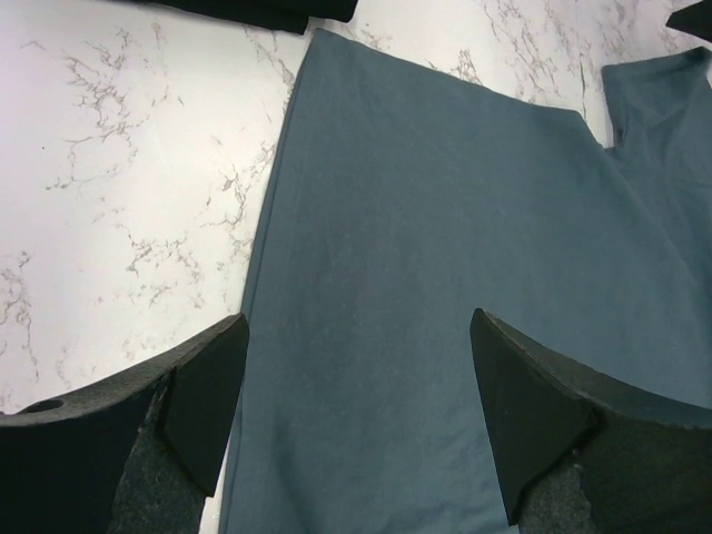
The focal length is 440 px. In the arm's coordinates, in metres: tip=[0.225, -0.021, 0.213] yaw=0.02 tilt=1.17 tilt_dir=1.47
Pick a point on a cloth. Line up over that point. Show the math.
Cloth: pixel (431, 197)
Where the gripper would land: (290, 362)
Offset right in the picture ≈ 0.125 m
Offset up in the picture ≈ 0.154 m
Picture right, in the arm's axes = (cos(yaw), sin(yaw)) = (cos(0.02), sin(0.02)) = (1.000, 0.020)
Picture up, in the arm's axes = (-sin(yaw), cos(yaw)) = (-0.020, 1.000)
Move = offset right * picture right + offset up * picture up = 0.125 * (1.000, 0.020) + 0.154 * (-0.020, 1.000) = (0.122, 0.157) m
Goal = tip + move = (0.225, -0.021) + (0.122, 0.157) = (0.347, 0.136) m
Distance to move = sqrt(0.122^2 + 0.157^2) = 0.199 m
Lined up before moving (within 0.02 m)? 0.199 >= 0.02, so no
